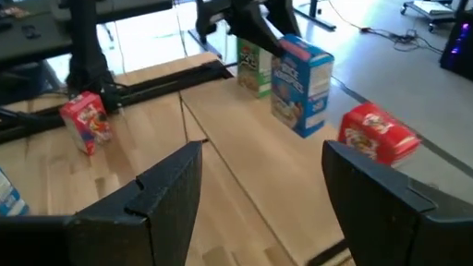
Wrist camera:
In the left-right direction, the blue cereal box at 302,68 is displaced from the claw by 6.7 cm right.
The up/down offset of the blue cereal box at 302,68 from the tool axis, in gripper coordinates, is 3.5 cm down.
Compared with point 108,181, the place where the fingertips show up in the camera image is higher.
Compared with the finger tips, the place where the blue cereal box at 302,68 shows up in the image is higher.
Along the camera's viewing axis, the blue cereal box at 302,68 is 36.4 cm out.
